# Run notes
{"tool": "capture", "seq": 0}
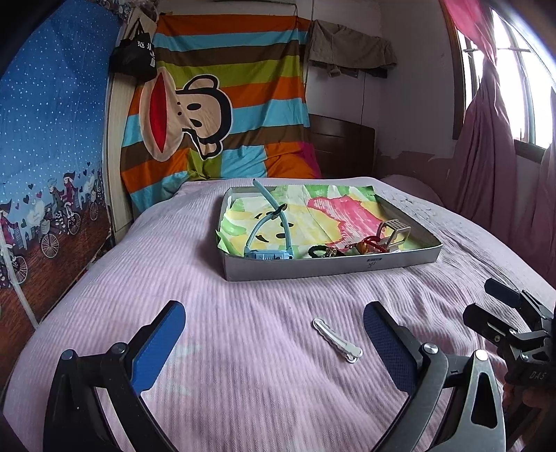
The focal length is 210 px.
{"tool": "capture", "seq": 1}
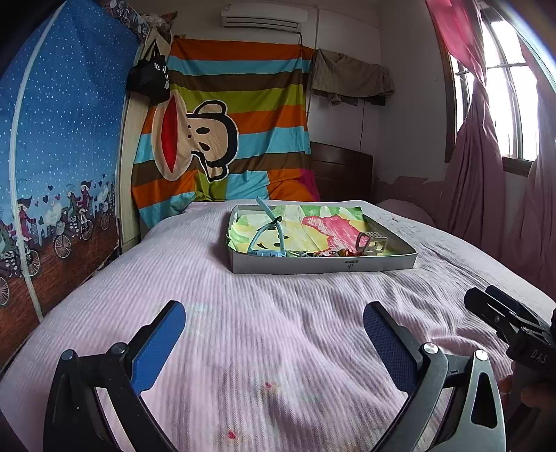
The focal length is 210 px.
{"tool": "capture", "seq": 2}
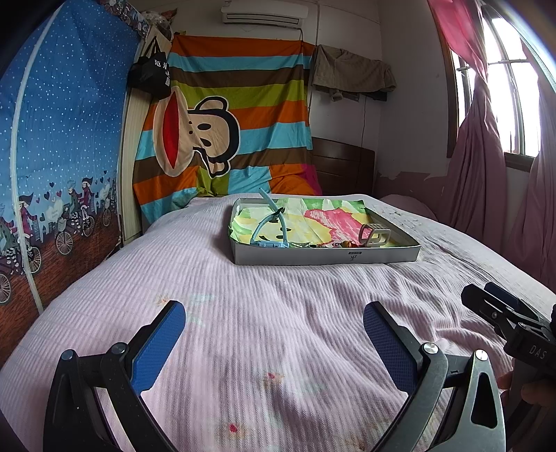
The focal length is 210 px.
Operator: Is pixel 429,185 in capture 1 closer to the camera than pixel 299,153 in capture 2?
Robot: Yep
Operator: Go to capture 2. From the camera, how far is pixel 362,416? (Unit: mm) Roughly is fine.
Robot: Approx. 104 millimetres
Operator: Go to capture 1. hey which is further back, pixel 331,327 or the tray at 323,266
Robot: The tray at 323,266
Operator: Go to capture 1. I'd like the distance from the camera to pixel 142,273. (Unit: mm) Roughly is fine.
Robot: Approx. 205 millimetres
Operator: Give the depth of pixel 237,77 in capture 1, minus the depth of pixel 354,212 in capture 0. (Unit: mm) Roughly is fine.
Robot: 913 millimetres
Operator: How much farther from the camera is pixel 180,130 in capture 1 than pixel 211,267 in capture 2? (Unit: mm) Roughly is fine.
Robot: 982 millimetres
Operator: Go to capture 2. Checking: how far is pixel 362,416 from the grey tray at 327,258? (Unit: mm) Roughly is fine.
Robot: Approx. 232 millimetres
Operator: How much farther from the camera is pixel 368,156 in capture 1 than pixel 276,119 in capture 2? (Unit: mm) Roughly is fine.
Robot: 288 millimetres
